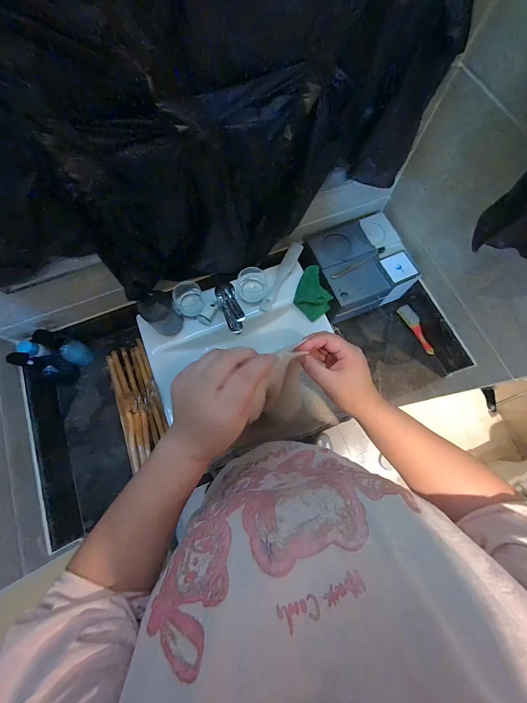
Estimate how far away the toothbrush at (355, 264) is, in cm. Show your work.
Edge pixels: (331, 279), (385, 249)
Real size across the view ≈ 16.9 cm
Size in the image = √((385 − 331)² + (279 − 249)²) = 62 px
Focal length ≈ 280 px
Distance from the camera = focal length × real size ÷ size in the image = 280 × 16.9 ÷ 62 = 76.3 cm
